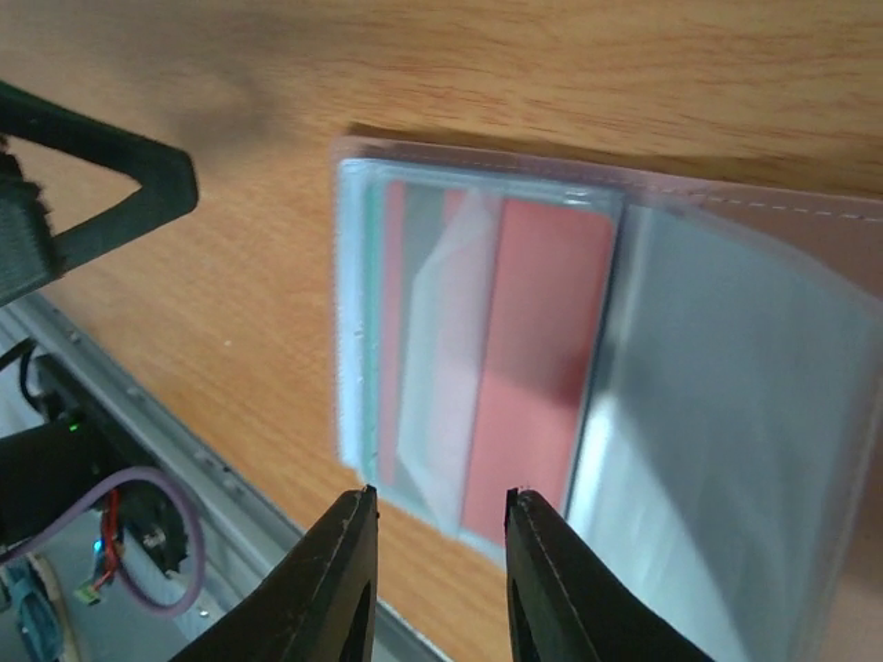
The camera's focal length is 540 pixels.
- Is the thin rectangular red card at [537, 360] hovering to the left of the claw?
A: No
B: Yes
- A: No
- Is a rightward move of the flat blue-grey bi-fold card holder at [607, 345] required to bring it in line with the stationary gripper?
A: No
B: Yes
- A: No
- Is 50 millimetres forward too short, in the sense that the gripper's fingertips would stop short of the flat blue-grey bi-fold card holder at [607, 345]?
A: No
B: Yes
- A: No
